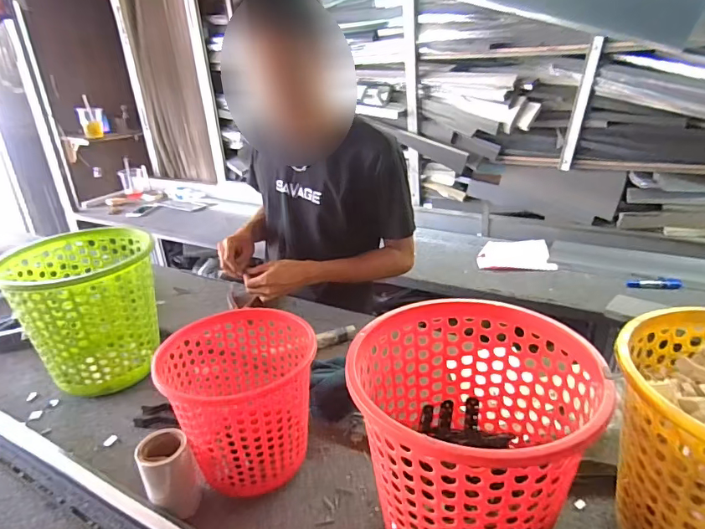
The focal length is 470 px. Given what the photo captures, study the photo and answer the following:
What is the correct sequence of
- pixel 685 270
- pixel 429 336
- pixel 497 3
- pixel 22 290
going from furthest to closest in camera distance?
pixel 497 3
pixel 685 270
pixel 22 290
pixel 429 336

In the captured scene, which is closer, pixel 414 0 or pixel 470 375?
pixel 470 375

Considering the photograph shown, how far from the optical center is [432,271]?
163.5 cm

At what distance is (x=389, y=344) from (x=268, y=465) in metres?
0.232

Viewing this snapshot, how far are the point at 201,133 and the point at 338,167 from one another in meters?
1.916

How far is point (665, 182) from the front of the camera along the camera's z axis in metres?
1.597

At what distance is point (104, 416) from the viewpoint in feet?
2.728

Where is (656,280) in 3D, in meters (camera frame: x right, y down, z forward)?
(0.924, 0.050, 1.431)

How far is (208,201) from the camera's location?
2.647 m

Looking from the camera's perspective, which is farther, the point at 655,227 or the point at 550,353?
the point at 655,227

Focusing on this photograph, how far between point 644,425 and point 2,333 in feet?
4.059

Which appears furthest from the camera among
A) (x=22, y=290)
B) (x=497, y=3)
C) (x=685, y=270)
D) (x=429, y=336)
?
(x=497, y=3)

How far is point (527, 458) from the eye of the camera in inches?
14.92

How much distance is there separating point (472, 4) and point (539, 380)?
62.65 inches

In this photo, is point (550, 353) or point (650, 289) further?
point (650, 289)

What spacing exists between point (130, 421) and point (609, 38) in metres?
1.737

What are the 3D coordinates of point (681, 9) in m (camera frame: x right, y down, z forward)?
(0.903, -0.699, 1.288)

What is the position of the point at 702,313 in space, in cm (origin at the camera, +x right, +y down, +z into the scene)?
(41.3, 5.8, 55.5)

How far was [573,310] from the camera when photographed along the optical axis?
1.290m

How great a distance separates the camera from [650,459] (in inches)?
17.79

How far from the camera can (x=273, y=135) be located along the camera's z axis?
3.568ft

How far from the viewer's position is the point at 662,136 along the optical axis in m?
1.573

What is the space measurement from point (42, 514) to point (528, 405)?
0.666 m
